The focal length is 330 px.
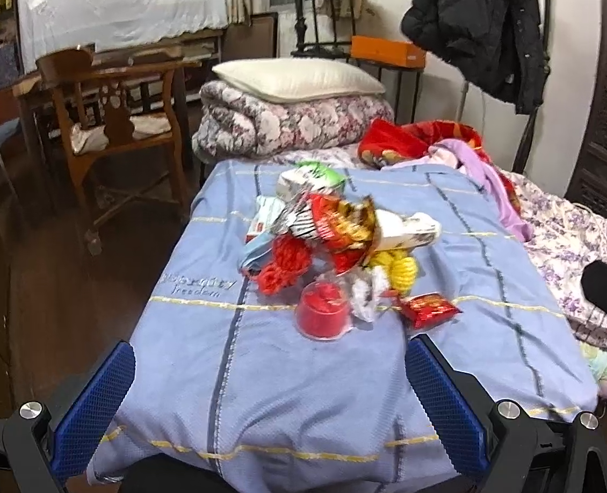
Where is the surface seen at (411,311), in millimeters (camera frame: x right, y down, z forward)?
(103, 62, 300)

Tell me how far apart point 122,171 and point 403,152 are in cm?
151.8

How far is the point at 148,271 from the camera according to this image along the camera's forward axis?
3.561 feet

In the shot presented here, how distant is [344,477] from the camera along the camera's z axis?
0.685 feet

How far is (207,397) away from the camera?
235mm

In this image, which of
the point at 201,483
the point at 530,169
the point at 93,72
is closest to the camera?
the point at 201,483

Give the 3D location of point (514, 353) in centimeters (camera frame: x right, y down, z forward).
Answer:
(21.9, 10.7, 27.6)

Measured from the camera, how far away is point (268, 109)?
1051 mm

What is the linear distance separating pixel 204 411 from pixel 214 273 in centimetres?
16.7

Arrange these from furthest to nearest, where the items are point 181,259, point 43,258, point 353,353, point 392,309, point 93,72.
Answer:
point 43,258
point 93,72
point 181,259
point 392,309
point 353,353

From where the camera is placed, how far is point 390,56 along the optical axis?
1.351m

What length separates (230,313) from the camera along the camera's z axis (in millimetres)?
312

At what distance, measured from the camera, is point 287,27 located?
86.39 inches

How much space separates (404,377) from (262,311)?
0.487 ft

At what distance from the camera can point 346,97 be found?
4.196 ft

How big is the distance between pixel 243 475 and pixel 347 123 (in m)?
1.251

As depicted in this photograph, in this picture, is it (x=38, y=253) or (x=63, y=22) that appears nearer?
(x=38, y=253)

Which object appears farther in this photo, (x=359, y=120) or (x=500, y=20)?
(x=359, y=120)

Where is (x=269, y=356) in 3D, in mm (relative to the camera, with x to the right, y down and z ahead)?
(-28, 95, 274)

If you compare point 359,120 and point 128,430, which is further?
point 359,120

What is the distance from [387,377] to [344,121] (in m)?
1.153

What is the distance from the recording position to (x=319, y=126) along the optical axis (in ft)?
3.817

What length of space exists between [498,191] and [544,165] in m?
0.899
